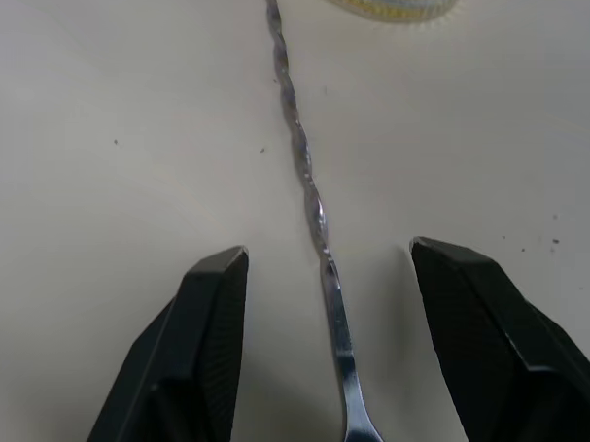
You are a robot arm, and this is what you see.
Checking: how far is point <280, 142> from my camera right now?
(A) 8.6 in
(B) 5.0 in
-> (B) 5.0 in
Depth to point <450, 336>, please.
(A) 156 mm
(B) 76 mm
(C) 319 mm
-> (B) 76 mm
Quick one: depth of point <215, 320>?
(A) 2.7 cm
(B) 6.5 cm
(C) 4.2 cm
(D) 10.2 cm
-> (B) 6.5 cm
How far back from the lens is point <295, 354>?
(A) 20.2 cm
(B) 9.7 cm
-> (B) 9.7 cm
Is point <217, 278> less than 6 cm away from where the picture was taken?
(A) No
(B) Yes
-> (A) No
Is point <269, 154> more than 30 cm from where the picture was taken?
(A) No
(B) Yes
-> (A) No
